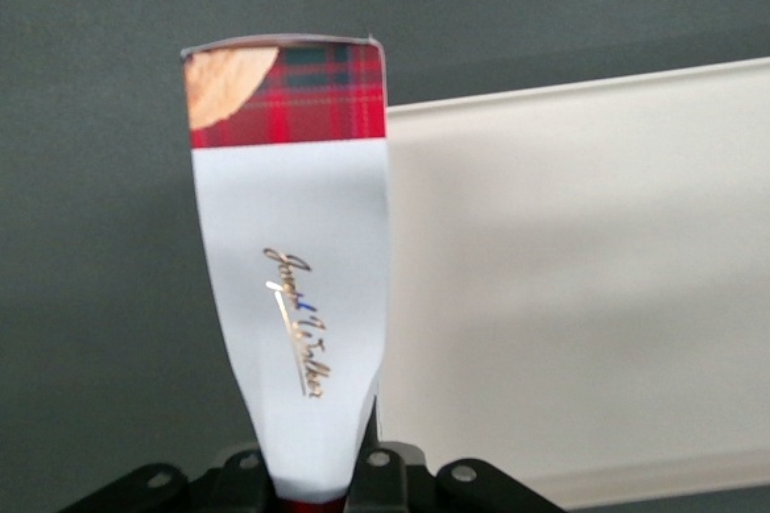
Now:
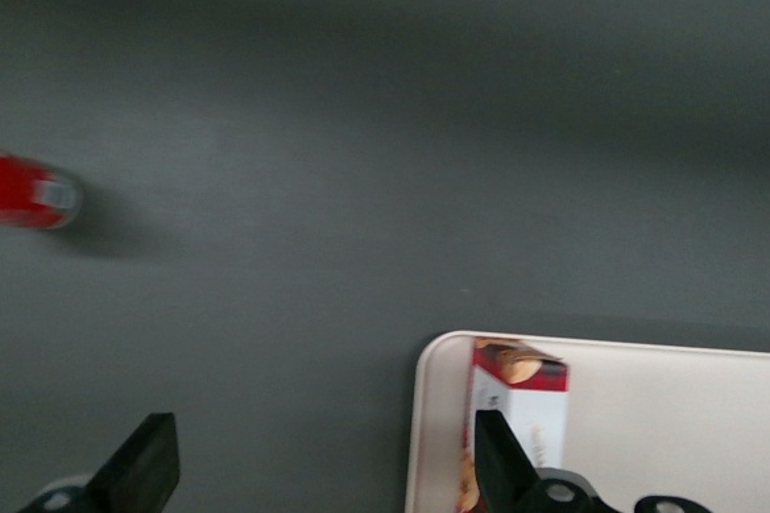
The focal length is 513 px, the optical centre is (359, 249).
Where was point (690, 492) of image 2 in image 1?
[650, 264]
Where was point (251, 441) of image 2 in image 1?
[84, 307]
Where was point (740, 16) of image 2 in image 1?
out of view
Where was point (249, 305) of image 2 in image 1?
[26, 137]
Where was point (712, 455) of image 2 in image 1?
[677, 213]
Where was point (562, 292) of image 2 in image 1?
[447, 30]
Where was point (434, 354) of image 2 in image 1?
hidden
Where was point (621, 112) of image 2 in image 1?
out of view
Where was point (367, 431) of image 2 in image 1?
hidden
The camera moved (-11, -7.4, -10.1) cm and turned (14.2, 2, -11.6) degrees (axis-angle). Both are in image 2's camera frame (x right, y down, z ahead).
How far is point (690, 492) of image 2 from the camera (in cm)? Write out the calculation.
Match in image 1: (650, 264)
Lens distortion: small
With the camera's turn undone = (650, 264) rotated by (-14.2, -2, 11.6) degrees = (619, 452)
Disparity in x = 619 − 690 = -71 px
Pixels from centre = 619 − 359 = 260 px
Depth = (focal length × move right − pixels from centre × move ahead) / disparity = (513 × (-11) − 260 × (-10.1)) / (-71) = (-5643 − (-2626)) / (-71) = -3017 / (-71) = 42.5 cm
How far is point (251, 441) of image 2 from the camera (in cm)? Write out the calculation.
Match in image 1: (84, 307)
Lens distortion: small
With the camera's turn undone = (84, 307) rotated by (-14.2, -2, 11.6) degrees = (27, 380)
Disparity in x = 27 − 251 = -224 px
Pixels from centre = 27 − 359 = -332 px
Depth = (focal length × move right − pixels from centre × move ahead) / disparity = (513 × (-11) − (-332) × (-10.1)) / (-224) = (-5643 − 3353.2) / (-224) = -8996.2 / (-224) = 40.2 cm
